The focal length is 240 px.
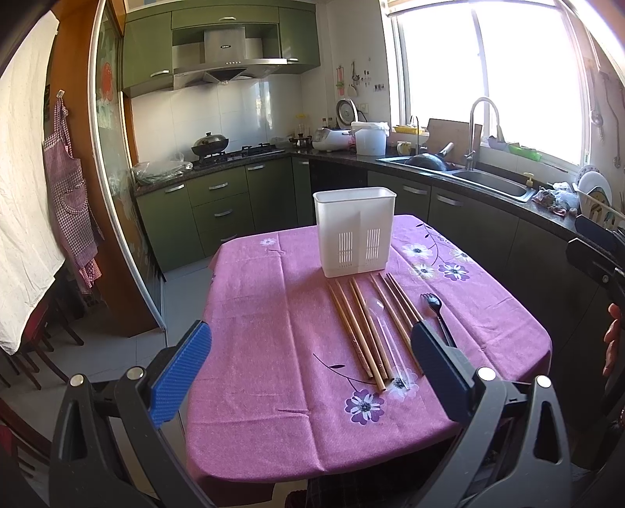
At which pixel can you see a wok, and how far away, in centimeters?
[209, 143], 163.4 centimeters

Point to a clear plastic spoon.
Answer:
(385,332)

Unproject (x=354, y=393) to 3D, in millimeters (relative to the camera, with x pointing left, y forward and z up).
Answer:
(-56, 263, -172)

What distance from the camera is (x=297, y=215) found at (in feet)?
7.120

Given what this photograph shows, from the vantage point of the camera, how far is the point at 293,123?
90.54 inches

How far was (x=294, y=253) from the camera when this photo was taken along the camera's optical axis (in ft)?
1.885

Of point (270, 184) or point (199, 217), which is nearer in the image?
point (199, 217)

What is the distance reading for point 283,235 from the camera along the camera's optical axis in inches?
26.03

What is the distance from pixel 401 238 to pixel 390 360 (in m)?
0.377

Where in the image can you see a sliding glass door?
(117, 195)

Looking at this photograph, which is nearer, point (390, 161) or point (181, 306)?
point (390, 161)

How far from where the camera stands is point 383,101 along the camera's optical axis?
1.506 meters

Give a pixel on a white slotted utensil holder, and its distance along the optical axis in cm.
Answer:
[354, 231], 42.7 cm

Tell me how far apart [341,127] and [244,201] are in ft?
3.285

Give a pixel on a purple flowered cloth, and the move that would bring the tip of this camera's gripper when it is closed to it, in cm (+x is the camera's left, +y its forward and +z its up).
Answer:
(274,332), offset (5.7, 23.3, -8.5)

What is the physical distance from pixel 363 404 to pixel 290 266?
0.337 metres

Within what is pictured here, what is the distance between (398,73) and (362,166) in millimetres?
1015

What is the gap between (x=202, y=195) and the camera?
1.651 metres

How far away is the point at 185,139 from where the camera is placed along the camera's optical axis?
1.817m

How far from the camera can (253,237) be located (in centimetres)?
67.2

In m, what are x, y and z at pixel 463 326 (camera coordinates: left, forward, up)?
(-0.254, 0.328, -0.116)

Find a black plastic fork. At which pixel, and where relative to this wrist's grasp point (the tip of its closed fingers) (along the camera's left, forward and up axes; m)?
[438, 313], offset (-0.215, 0.225, -0.060)

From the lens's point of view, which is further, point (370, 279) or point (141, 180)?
point (141, 180)
